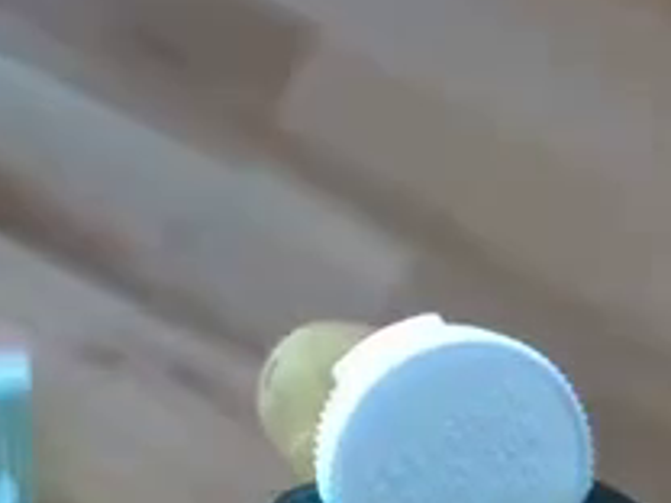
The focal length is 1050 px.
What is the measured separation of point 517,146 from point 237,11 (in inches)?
3.22

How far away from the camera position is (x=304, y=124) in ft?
0.908

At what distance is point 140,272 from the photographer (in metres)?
0.271

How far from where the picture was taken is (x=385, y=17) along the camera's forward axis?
28.1cm

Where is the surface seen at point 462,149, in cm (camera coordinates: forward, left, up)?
(27.5, -3.4, 2.6)

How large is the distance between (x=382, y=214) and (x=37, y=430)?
0.105 metres

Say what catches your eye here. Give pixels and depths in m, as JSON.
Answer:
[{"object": "yellow bottle", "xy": [424, 453], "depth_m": 0.096}]

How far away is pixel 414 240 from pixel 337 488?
0.588 ft

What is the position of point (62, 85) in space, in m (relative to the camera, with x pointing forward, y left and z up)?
(0.279, 0.071, 0.043)

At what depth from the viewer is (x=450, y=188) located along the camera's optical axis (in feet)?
0.898

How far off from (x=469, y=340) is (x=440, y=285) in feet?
0.567

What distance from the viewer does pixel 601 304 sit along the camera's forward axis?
10.59 inches

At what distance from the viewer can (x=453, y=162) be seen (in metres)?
0.275

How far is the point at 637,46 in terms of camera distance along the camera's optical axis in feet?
0.916

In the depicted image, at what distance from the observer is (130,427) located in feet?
0.870
